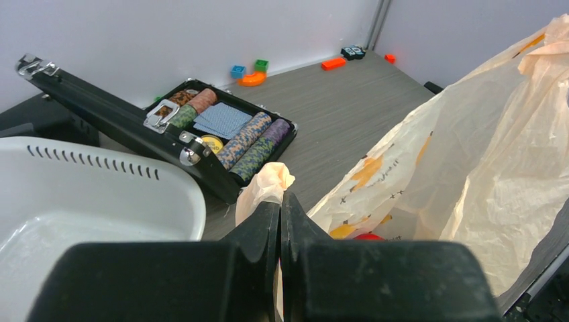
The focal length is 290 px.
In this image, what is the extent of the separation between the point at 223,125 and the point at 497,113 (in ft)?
1.574

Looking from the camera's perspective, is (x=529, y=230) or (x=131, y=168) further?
(x=131, y=168)

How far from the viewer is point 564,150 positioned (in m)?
0.242

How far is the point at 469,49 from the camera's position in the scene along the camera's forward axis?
0.740 metres

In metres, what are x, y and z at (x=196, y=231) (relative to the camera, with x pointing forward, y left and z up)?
(0.332, 0.100, -0.079)

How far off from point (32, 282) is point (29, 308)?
0.114 ft

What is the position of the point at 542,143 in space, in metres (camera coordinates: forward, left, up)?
(0.246, -0.222, 0.016)

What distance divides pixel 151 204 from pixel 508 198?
438 millimetres

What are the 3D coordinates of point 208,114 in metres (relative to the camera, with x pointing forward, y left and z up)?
(0.630, 0.165, 0.104)

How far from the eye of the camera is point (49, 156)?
396mm

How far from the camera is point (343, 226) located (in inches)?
12.06

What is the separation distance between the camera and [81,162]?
0.394m

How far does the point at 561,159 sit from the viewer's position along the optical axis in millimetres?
247

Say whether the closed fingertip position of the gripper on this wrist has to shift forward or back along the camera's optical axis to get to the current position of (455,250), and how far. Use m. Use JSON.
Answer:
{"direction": "back", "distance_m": 0.115}

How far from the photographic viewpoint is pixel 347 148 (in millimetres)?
645

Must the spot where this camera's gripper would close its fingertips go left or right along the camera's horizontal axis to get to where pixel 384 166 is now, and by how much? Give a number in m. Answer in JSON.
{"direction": "right", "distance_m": 0.106}

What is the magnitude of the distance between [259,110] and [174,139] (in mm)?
350

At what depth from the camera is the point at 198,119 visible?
61.8 cm

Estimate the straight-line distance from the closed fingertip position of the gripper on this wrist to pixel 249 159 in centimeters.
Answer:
39.5

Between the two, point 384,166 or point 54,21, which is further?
point 54,21

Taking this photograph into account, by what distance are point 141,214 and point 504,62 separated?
0.491m

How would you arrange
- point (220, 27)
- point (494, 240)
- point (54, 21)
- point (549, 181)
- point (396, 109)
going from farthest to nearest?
point (396, 109) → point (220, 27) → point (54, 21) → point (494, 240) → point (549, 181)

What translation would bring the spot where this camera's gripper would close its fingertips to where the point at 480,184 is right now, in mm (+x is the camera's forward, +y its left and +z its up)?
(125, -190, -3)

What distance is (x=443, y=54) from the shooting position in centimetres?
79.8

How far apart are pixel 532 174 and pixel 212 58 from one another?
0.648 meters

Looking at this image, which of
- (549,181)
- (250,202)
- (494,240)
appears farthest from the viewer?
(494,240)

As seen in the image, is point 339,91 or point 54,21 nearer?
point 54,21
